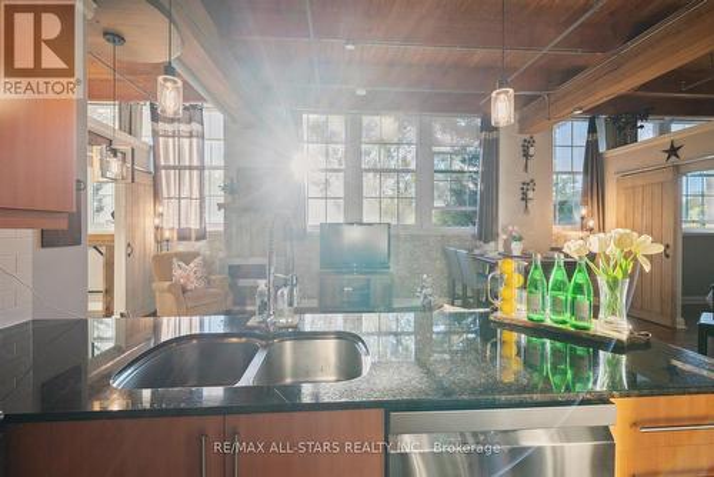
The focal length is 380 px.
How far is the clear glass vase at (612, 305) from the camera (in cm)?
132.8
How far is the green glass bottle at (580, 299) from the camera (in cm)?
133.2
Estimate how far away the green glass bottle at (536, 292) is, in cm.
144.1
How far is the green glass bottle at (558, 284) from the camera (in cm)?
140.2
